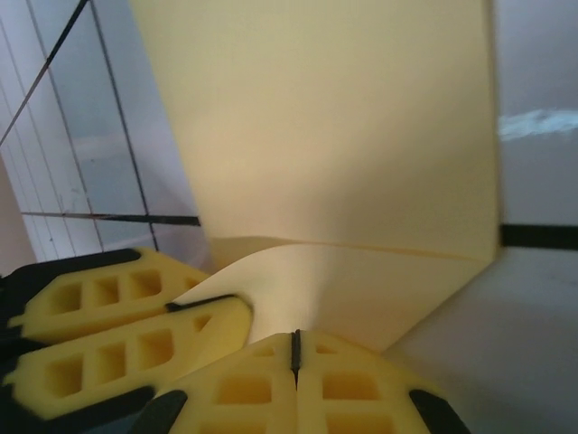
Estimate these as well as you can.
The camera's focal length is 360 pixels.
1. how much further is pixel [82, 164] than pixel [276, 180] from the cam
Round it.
13 cm
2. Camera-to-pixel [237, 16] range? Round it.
9 cm
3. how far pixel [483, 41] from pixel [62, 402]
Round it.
12 cm
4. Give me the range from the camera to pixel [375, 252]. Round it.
8 cm
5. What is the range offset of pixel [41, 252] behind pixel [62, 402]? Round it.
41 cm
